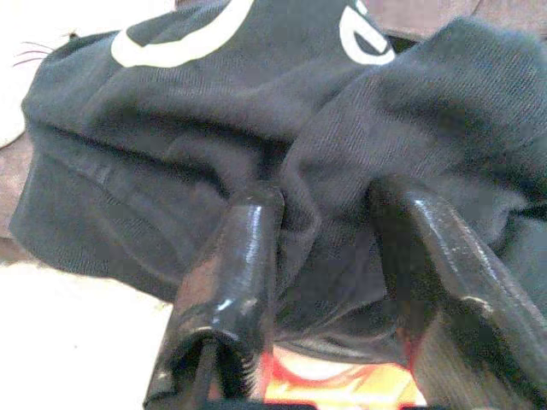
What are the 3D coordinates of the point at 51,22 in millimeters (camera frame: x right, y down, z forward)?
(-380, -304, 588)

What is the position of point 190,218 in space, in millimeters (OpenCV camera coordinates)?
(-27, 6, 112)

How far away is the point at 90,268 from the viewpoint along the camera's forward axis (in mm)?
140

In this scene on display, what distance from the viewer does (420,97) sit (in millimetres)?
93

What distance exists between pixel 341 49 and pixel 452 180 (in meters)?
0.058

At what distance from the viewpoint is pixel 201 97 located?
0.105 meters

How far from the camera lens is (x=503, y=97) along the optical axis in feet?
0.287

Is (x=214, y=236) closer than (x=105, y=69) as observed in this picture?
Yes

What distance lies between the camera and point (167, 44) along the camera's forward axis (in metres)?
0.117

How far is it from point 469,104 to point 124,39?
0.389ft

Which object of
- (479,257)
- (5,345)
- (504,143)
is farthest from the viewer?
(5,345)

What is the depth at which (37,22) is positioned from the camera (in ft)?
1.950

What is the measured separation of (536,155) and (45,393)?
0.954 meters

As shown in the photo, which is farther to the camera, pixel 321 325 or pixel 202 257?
pixel 321 325

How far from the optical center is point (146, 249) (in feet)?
0.402

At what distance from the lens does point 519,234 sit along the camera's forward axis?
0.099 metres

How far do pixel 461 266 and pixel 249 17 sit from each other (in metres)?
0.100

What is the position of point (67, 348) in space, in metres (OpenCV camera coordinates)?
(-0.482, 0.346, 0.803)

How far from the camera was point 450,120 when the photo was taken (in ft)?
0.309

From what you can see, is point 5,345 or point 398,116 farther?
point 5,345

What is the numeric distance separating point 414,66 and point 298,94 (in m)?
0.033

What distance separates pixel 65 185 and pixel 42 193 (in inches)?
0.66

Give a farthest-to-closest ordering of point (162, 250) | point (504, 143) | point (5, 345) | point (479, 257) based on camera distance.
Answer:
point (5, 345) → point (162, 250) → point (504, 143) → point (479, 257)
